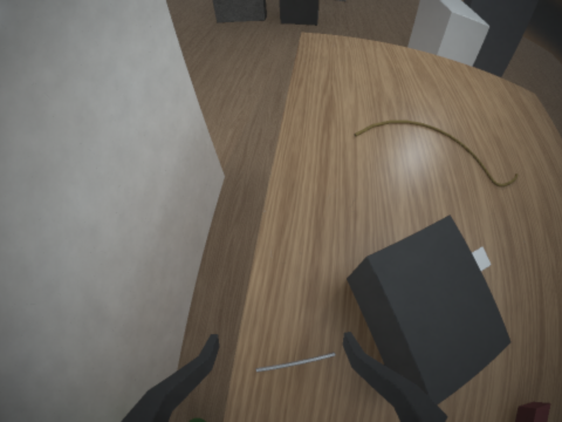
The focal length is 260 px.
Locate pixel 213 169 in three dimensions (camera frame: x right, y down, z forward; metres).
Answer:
(-0.268, -0.166, 1.017)

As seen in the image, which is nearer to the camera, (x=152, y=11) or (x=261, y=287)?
(x=261, y=287)

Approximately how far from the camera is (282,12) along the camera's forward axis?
181.5 cm

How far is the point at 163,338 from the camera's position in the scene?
0.699 metres

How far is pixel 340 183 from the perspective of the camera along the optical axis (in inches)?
12.65

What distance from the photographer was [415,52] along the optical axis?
0.486 m

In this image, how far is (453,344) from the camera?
0.157 m

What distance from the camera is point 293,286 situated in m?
0.266

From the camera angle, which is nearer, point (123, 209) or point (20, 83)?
point (20, 83)

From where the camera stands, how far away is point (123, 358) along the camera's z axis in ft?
1.609

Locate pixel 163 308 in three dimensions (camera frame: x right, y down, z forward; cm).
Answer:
(-35.4, 29.5, 70.1)

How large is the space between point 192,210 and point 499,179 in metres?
0.854

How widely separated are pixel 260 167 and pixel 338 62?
2.517 ft

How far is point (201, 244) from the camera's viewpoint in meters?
0.984

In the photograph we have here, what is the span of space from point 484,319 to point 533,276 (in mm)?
208

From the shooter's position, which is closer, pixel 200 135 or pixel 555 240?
pixel 555 240

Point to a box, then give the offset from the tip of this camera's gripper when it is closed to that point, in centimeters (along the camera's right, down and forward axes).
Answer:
(430, 310), offset (11.6, 0.0, 3.2)

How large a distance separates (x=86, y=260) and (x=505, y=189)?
73.2 centimetres
